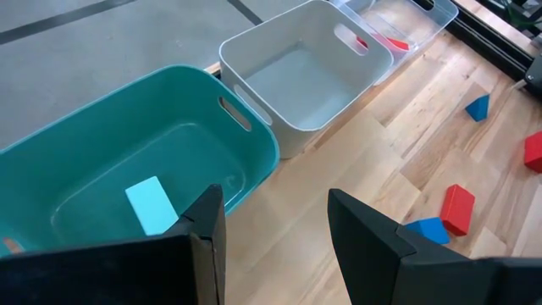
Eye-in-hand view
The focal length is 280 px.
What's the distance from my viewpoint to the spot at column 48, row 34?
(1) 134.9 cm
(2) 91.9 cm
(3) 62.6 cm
1
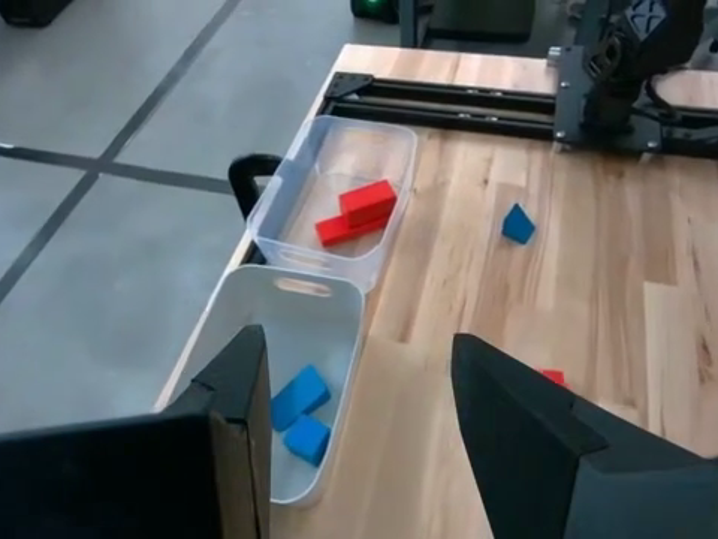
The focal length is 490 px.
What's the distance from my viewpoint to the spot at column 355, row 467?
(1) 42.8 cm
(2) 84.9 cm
1
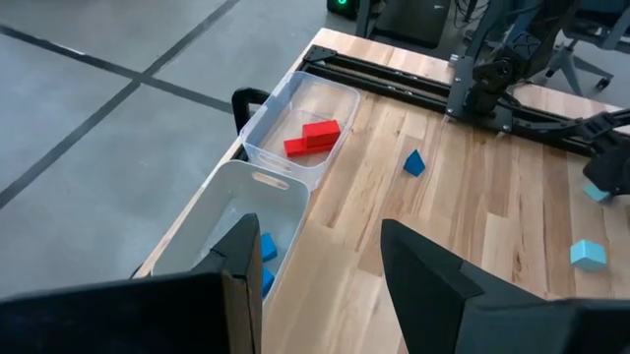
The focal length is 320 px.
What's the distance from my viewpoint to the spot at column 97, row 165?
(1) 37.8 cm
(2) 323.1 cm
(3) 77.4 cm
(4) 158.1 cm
4
